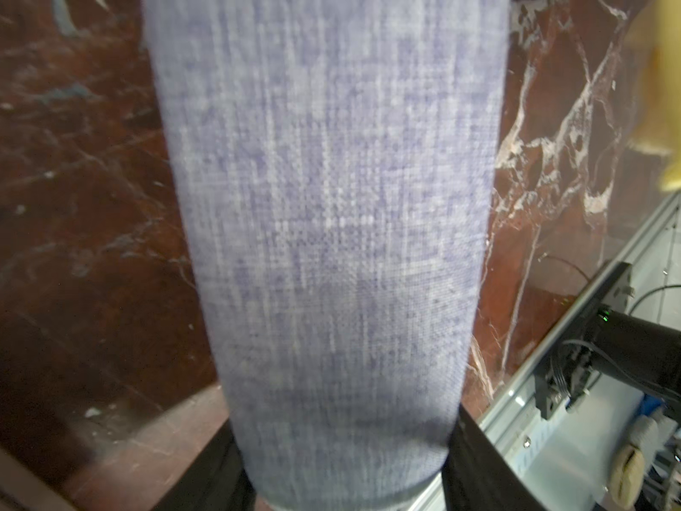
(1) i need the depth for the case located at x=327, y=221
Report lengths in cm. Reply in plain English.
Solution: The distance between the camera and the case located at x=327, y=221 comes out to 5.6 cm.
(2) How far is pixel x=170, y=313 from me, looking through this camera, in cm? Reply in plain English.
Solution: In this image, the depth of pixel x=170, y=313 is roughly 9.9 cm.
